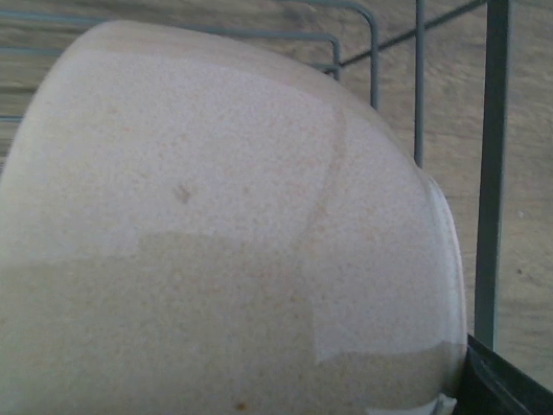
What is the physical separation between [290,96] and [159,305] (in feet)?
0.13

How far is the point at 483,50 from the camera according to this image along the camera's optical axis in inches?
11.28

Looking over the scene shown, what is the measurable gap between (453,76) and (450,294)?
25.1 centimetres

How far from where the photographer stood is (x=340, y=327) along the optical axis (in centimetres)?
6.5

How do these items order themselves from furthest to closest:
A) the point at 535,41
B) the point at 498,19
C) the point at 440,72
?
1. the point at 535,41
2. the point at 440,72
3. the point at 498,19

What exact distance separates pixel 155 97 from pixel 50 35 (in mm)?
175

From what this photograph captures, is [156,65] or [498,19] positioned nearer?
[156,65]

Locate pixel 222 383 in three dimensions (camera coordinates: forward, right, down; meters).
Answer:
(0.062, -0.008, 0.026)

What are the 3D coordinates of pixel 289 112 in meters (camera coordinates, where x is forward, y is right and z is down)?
(0.069, 0.002, -0.016)

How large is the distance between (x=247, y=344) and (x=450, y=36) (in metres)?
0.28

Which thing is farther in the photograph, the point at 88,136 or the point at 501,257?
the point at 501,257

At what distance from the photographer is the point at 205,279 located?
0.06 m

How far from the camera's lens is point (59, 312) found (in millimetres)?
57

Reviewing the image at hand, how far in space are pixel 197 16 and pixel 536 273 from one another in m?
0.32

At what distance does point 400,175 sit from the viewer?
73mm

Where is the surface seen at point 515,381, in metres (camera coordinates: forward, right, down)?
(0.063, 0.037, 0.027)

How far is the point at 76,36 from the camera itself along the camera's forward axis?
20.2cm

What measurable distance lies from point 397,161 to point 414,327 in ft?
0.10

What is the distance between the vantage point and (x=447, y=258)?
0.07 meters

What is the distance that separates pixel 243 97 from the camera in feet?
0.23

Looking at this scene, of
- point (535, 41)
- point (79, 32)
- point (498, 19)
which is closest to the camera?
point (498, 19)

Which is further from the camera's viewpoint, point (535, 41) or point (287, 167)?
point (535, 41)

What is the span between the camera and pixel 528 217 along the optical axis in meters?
0.32
